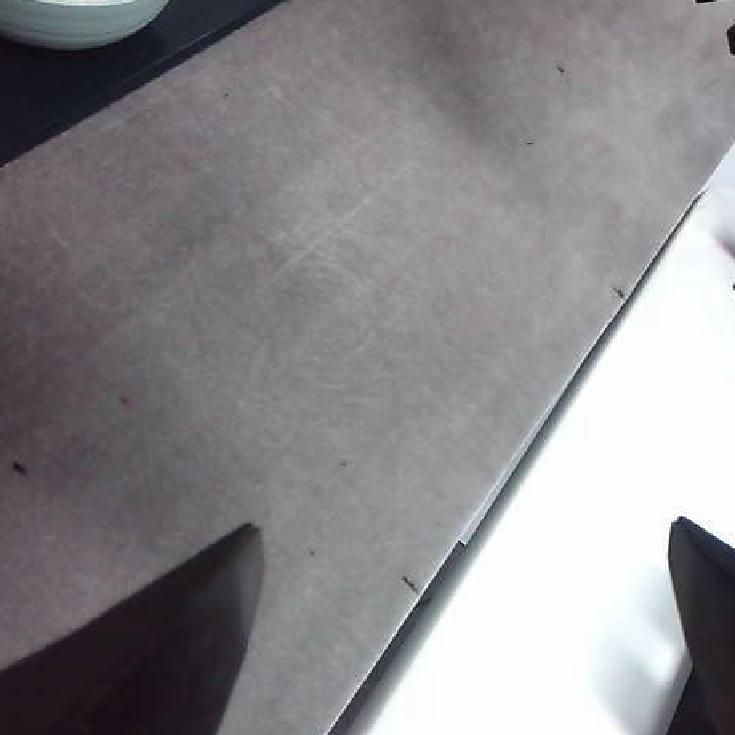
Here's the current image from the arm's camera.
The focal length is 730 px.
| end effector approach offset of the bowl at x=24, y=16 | 0.198 metres. |
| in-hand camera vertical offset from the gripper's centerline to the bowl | Up by 0.098 metres. |
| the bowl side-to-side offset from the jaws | Left by 0.168 metres. |
